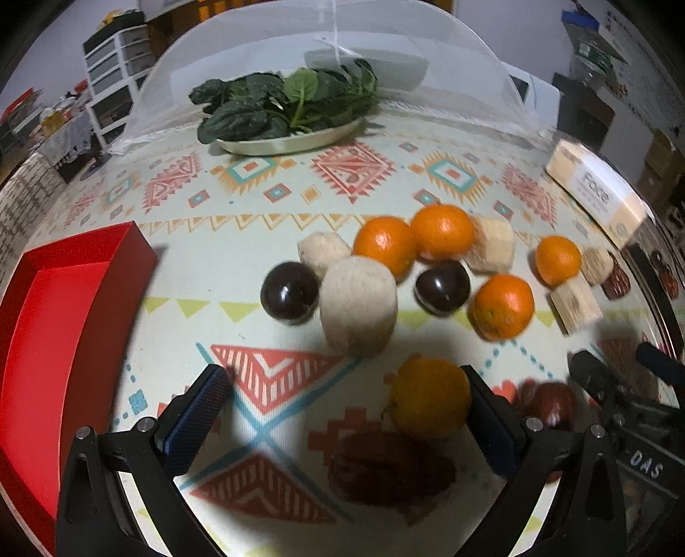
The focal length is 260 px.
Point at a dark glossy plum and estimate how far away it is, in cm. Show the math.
Position in the image: (289, 296)
Endpoints: (279, 320), (300, 263)
Span in pixels = sqrt((300 - 279)^2 + (320 - 263)^2) = 61 px
True span ≈ 2.8 cm
Distance from the camera = focal length * true span / span in pixels = 260 * 2.8 / 61 = 11.9 cm
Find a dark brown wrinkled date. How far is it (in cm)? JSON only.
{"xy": [379, 468], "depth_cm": 8.1}
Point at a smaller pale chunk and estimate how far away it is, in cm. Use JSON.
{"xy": [491, 254], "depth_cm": 12.6}
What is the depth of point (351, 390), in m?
0.111
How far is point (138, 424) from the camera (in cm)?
6.0
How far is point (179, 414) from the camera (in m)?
0.069
